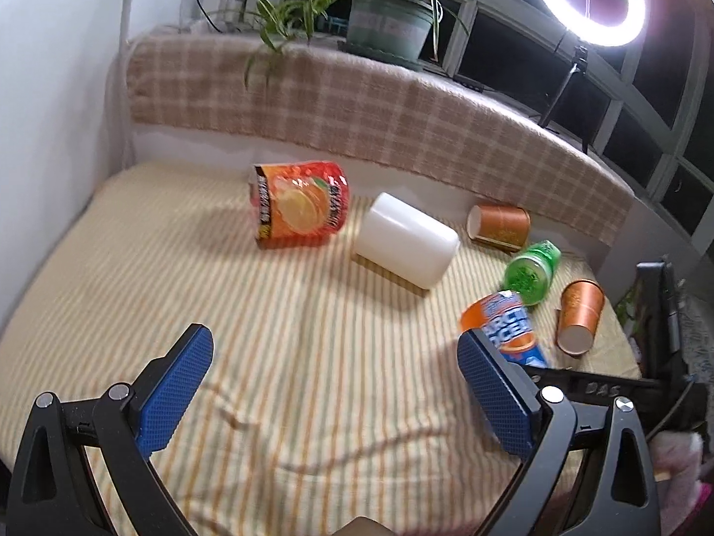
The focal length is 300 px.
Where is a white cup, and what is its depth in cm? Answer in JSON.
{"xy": [403, 240], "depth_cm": 29.2}
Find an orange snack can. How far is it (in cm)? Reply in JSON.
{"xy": [302, 200], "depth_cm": 29.5}
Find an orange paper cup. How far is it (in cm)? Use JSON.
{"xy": [583, 296], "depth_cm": 28.9}
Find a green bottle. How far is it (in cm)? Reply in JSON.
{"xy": [528, 273], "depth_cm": 31.6}
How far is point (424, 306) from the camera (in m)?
0.305
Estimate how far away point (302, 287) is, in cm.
29.1
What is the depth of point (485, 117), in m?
0.349
